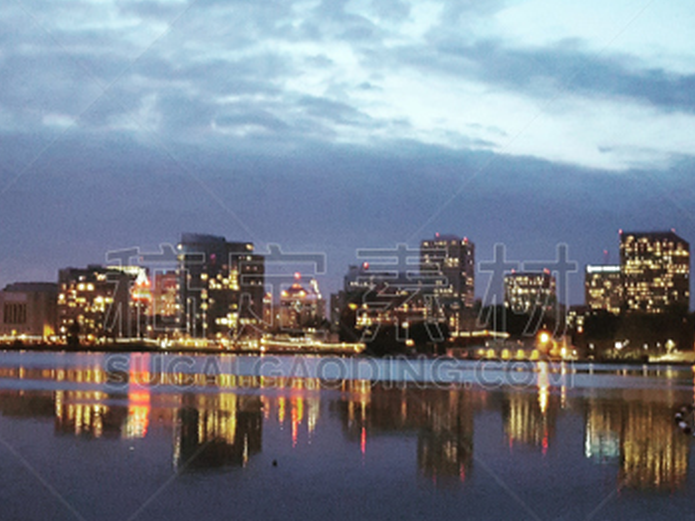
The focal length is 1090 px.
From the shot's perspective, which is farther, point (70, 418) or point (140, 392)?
point (140, 392)

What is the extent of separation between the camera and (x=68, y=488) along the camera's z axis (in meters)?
16.5

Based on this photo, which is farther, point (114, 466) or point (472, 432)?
point (472, 432)

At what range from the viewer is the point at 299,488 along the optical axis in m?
16.8

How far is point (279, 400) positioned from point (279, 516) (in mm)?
24380

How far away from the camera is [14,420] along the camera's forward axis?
28432 millimetres

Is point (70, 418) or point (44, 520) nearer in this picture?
point (44, 520)

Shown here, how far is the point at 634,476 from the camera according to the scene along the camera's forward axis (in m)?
18.9

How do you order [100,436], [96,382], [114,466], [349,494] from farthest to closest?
[96,382] > [100,436] > [114,466] > [349,494]

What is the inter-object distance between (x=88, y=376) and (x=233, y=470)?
138ft

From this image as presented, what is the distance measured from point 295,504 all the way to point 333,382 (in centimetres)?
3975

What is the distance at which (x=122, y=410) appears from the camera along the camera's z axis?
32.4 m

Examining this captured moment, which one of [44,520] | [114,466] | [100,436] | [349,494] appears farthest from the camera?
[100,436]

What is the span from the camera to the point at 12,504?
14900mm

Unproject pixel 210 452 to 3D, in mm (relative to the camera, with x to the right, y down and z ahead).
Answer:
(-2747, 3847, 21479)

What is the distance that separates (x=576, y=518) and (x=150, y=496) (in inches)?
242

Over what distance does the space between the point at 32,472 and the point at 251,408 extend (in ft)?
53.0

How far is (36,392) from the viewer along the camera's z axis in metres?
41.5

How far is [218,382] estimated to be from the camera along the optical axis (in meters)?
53.4

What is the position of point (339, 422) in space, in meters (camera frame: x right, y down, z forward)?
(-0.22, 4.41, 29.18)

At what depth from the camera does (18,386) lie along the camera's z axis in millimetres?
46208

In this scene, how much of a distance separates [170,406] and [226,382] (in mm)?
18909

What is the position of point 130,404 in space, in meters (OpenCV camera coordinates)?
(-7.09, 4.73, 35.20)
